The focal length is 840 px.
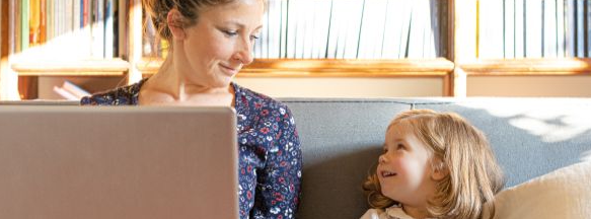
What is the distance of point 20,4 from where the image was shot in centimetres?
253

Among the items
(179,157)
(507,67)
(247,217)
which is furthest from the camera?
(507,67)

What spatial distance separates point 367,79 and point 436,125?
1.21 metres

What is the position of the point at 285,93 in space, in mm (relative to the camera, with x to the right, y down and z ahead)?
(-34, -53, 2799)

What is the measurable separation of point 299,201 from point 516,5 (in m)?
1.18

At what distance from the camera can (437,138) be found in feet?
5.07

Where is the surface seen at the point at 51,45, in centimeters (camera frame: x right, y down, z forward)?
(-75, -20, 255)

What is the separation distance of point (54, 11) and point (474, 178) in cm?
153

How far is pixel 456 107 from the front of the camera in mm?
1694

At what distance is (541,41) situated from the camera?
2.47 meters

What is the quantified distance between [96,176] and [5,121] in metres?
0.12

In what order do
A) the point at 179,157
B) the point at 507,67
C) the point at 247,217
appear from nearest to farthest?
the point at 179,157
the point at 247,217
the point at 507,67

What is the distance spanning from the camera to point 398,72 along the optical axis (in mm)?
2487

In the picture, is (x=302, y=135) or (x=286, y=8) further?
(x=286, y=8)

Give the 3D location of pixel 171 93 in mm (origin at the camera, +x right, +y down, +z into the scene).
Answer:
(-240, -30, 1616)

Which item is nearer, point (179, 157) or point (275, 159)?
point (179, 157)

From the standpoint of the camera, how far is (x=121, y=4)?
2.54m

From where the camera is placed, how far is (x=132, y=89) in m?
1.62

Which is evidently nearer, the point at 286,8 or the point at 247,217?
the point at 247,217

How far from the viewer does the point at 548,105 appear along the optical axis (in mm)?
1686

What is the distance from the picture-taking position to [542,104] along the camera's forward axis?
5.56 ft

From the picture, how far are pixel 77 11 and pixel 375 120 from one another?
1239 millimetres

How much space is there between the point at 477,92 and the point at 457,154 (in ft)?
4.22
